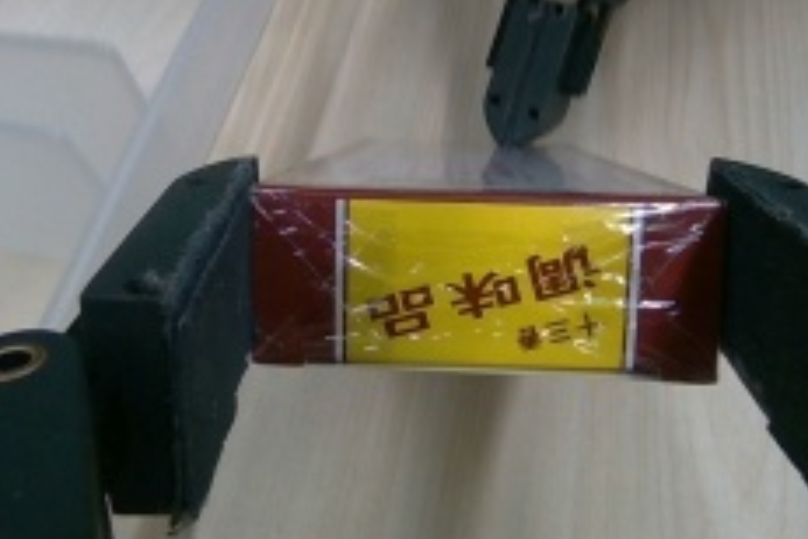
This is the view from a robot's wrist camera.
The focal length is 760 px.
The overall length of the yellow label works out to 3 cm.
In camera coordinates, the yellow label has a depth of 9 cm.
